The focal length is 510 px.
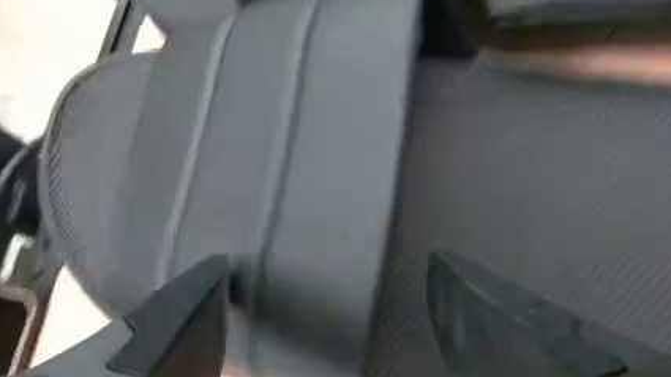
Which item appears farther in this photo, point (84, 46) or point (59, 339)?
point (84, 46)

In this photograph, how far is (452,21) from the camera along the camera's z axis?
0.15 m

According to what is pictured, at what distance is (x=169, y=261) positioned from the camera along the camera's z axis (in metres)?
0.13

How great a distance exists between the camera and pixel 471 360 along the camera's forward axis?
0.09 m

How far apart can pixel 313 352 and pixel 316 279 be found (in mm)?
16

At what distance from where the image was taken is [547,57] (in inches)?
6.38

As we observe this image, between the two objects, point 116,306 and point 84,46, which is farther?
point 84,46

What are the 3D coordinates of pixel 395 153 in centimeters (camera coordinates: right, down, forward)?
(1.3, -0.8, 11.2)

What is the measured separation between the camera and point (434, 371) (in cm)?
12.9

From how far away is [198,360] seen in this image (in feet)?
0.25

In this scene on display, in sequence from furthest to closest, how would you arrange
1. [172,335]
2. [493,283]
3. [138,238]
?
[138,238]
[493,283]
[172,335]

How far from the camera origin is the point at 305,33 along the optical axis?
0.13 meters

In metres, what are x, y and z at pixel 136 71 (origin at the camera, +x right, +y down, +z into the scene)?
(-0.070, -0.041, 0.172)

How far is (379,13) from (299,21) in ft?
0.07

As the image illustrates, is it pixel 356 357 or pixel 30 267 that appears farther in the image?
pixel 30 267

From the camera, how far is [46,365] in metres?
0.06

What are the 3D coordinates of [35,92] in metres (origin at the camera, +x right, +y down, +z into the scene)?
(-0.844, -0.272, 1.340)

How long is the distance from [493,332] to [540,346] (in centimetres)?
1.2

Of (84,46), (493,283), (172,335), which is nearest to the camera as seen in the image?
(172,335)

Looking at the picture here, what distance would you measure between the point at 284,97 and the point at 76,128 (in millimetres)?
94

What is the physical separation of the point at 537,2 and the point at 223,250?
0.366 ft

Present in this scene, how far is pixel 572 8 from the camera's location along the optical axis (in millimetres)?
148
